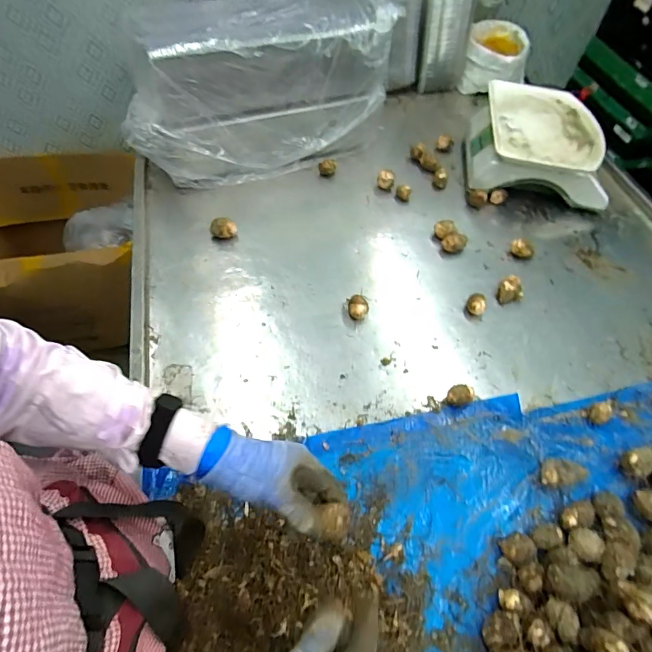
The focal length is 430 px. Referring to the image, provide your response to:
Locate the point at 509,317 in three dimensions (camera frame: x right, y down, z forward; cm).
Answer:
(32.9, -1.6, 77.3)

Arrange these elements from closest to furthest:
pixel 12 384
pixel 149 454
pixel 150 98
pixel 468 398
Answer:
pixel 12 384 → pixel 149 454 → pixel 468 398 → pixel 150 98

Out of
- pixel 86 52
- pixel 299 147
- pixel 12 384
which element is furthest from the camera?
pixel 86 52

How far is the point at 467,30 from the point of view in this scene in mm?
1032

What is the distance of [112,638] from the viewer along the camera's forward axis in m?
0.34

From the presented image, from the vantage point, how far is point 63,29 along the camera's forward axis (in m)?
1.09

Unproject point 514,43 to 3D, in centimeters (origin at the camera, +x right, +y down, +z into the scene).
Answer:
(50.6, -75.9, 116.3)

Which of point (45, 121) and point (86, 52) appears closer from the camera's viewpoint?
point (86, 52)

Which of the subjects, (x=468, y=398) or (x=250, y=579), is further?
(x=468, y=398)

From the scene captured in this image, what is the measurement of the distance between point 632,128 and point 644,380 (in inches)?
39.11

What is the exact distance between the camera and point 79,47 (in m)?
1.14

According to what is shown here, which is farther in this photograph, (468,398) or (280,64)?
(280,64)

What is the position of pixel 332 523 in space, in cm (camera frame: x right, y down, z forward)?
(0.6, 19.4, 42.3)

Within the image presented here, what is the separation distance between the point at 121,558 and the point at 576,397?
0.65 meters

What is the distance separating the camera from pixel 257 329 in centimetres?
71.9

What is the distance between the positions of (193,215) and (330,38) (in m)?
0.41

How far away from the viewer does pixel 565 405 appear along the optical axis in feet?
2.20

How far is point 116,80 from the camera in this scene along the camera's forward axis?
47.81 inches

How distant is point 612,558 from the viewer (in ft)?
1.66

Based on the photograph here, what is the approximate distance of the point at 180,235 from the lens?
83.9 centimetres

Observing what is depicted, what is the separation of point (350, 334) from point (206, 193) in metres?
0.43

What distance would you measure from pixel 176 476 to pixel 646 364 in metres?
0.77

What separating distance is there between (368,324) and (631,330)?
468mm
